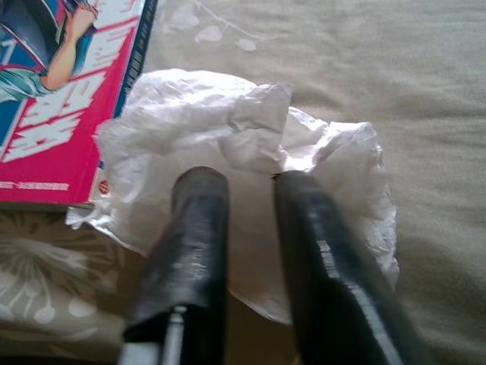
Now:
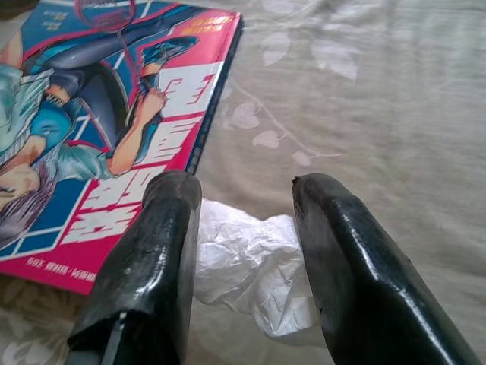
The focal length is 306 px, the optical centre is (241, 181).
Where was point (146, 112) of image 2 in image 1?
[77, 28]
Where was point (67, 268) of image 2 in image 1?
[12, 183]
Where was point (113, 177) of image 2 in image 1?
[50, 93]
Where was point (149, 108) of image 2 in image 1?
[80, 23]
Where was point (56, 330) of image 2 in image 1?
[15, 252]
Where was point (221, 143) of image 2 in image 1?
[162, 46]
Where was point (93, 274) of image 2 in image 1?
[42, 184]
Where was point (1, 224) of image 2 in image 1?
out of view
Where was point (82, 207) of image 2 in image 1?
[21, 125]
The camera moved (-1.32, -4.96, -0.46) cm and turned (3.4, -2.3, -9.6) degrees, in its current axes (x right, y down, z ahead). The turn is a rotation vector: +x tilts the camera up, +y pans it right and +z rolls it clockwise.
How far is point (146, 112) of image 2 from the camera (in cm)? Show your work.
Match in image 1: (77, 28)
Lens distortion: small
Without the rotation = (77, 28) rotated by (-3.4, 2.3, 9.6) degrees = (122, 30)
Shift in y = 30 - 112 = -82 px
Pixels from centre = 30 - 181 = -151 px
Depth = (focal length * move down - pixels from centre * move ahead) / shift = (306 * (-4.96) - (-151) * (-0.46)) / (-82) = (-1517.76 - 69.46) / (-82) = -1587.22 / (-82) = 19.4 cm
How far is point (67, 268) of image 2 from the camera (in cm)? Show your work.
Match in image 1: (12, 183)
Lens distortion: small
Without the rotation = (12, 183) rotated by (-3.4, 2.3, 9.6) degrees = (32, 165)
Shift in y = 165 - 268 = -103 px
Pixels from centre = 165 - 181 = -16 px
Depth = (focal length * move down - pixels from centre * move ahead) / shift = (306 * (-4.96) - (-16) * (-0.46)) / (-103) = (-1517.76 - 7.36) / (-103) = -1525.12 / (-103) = 14.8 cm
